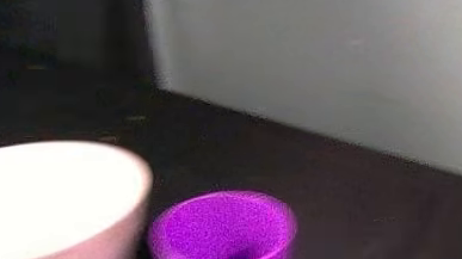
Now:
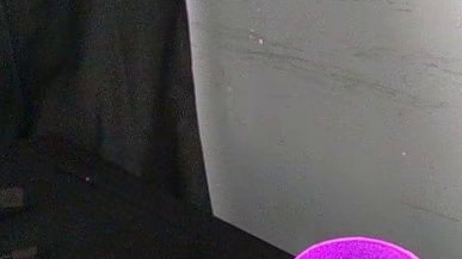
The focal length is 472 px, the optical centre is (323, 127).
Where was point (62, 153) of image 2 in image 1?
[8, 52]
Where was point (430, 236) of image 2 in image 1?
[384, 125]
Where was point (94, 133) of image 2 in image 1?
[42, 43]
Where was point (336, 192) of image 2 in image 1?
[292, 93]
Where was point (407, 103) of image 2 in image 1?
out of view
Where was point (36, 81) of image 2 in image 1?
out of view
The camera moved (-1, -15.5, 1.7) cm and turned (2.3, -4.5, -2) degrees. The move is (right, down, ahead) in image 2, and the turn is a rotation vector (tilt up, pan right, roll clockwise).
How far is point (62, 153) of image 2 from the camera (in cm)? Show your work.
Match in image 1: (8, 52)
Lens distortion: too large to triangulate
Estimated depth ≈ 80.5 cm
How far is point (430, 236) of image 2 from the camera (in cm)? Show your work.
Match in image 1: (384, 125)
Lens distortion: small
Without the rotation = (384, 125) rotated by (-2.3, 4.5, 2) degrees = (422, 147)
Shift in y = 147 - 236 = -89 px
Pixels from centre = 147 - 127 = 20 px
Depth = (focal length × move down - pixels from centre × move ahead) / shift = (472 × (-15.5) - 20 × 1.7) / (-89) = (-7316 - 34) / (-89) = -7350 / (-89) = 82.6 cm
